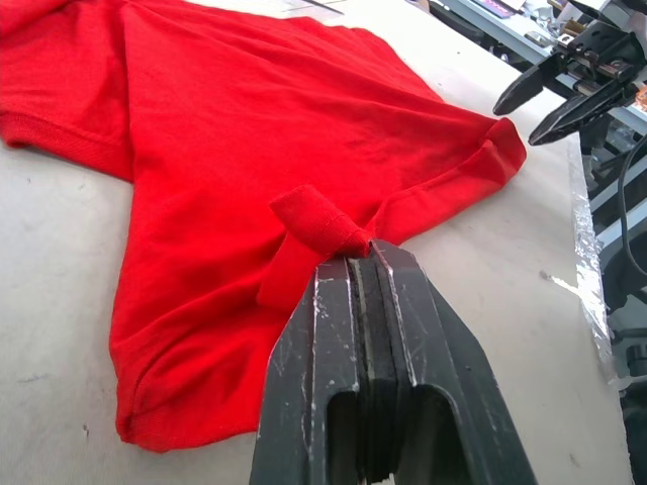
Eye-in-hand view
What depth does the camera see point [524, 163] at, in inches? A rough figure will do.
Maybe 15 in.
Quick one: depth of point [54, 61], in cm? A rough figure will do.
Its depth is about 22 cm.
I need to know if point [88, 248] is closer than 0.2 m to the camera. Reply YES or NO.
YES
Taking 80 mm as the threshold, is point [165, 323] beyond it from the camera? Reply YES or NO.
YES
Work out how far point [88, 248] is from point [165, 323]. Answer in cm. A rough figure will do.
Close to 5 cm.
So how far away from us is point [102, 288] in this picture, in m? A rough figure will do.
Around 0.15 m.
